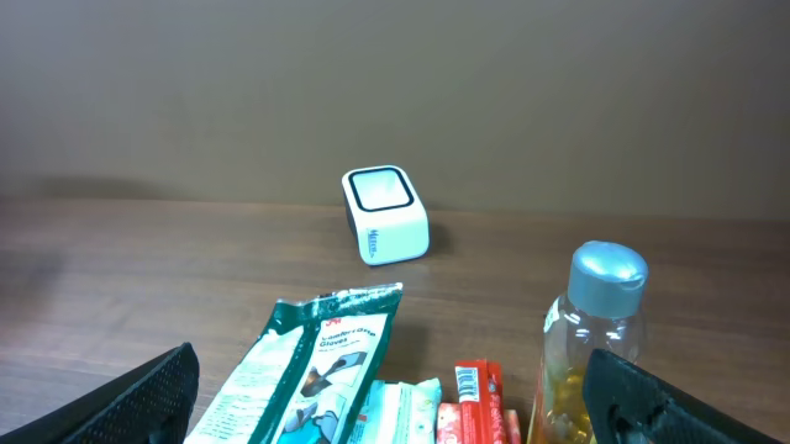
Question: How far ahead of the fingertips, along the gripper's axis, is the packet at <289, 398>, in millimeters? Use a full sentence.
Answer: Counting only the direction the gripper points, the packet at <289, 398> is ahead of the jaw tips by 139 mm.

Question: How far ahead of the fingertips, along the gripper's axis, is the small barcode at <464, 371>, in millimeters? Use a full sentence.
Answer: Counting only the direction the gripper points, the small barcode at <464, 371> is ahead of the jaw tips by 147 mm.

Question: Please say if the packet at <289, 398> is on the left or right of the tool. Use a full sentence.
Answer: Horizontally, the packet at <289, 398> is offset from the gripper to the left.

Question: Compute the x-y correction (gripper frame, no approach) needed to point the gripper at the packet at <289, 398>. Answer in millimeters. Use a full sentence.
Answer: To line the gripper up with the packet at <289, 398> in its own frame, it should move 75 mm to the left and 169 mm down.

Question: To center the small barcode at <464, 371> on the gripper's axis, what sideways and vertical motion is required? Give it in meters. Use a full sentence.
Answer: The in-plane displacement from the gripper axis to the small barcode at <464, 371> amounts to 0.053 m to the right and 0.149 m down.

